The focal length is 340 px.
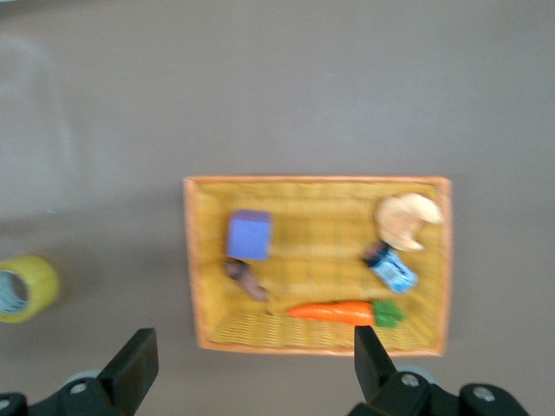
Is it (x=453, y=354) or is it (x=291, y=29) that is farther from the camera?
(x=453, y=354)

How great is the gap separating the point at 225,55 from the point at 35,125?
0.358 meters

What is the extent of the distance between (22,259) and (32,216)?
7.8cm

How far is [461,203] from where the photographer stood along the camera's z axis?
557 mm

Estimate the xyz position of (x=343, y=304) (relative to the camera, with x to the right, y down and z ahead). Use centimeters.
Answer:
(11.0, 16.3, 57.2)

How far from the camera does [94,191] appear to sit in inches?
23.27

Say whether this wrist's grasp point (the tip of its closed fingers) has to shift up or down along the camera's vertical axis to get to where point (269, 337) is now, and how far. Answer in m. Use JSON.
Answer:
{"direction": "down", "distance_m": 0.154}

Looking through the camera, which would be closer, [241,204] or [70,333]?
[241,204]

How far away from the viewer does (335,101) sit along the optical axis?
21.52 inches

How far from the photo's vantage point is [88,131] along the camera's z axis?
57.7 cm

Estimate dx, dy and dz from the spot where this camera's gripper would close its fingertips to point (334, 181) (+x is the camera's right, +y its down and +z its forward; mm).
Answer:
(92, -101, 336)

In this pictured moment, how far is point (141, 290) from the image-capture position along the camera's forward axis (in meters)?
0.611

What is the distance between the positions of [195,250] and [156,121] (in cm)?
23.2

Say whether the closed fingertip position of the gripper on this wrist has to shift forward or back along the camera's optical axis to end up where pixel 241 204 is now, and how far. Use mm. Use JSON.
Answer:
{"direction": "forward", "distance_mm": 400}

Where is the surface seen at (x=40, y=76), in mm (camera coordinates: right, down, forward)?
(-410, -228, 570)

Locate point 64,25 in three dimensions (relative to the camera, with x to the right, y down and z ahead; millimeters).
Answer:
(-360, -308, 556)

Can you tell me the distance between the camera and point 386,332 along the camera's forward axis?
0.559 m

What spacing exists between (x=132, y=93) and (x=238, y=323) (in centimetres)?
43.4

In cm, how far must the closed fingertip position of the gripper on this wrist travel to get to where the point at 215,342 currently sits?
42.4

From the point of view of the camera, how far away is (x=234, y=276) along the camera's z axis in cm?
52.2

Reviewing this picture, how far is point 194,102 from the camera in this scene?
560 mm

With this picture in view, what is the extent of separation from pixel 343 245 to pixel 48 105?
0.565m

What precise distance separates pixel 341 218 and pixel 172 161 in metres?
0.305

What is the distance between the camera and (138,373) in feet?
0.421

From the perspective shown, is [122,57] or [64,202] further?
[64,202]
